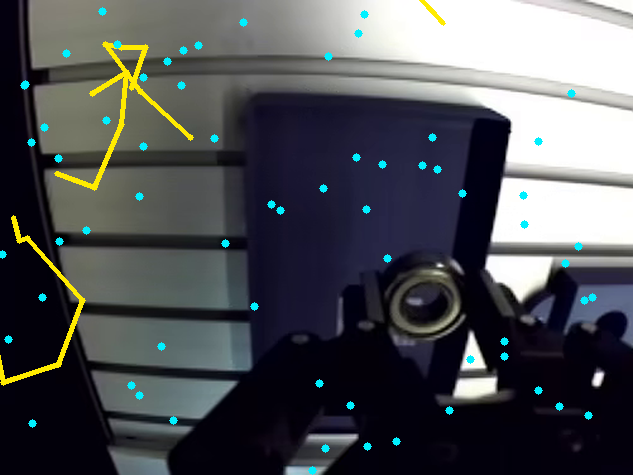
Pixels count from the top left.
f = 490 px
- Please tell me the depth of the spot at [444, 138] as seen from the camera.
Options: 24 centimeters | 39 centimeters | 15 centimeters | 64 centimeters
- 24 centimeters
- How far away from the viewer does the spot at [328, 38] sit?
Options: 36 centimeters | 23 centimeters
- 23 centimeters
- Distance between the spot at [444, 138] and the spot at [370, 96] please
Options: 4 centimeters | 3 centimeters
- 4 centimeters
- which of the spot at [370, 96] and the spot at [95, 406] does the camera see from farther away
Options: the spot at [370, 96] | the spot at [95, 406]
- the spot at [95, 406]
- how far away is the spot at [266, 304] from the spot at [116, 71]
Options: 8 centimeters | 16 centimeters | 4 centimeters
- 16 centimeters
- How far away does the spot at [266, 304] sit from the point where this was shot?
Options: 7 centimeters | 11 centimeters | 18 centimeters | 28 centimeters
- 28 centimeters
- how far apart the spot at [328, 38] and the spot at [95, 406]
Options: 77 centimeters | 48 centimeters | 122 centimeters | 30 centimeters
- 30 centimeters
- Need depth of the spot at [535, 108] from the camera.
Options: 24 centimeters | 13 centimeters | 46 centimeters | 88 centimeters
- 24 centimeters
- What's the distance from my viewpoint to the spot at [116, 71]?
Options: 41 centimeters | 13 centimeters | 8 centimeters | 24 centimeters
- 24 centimeters
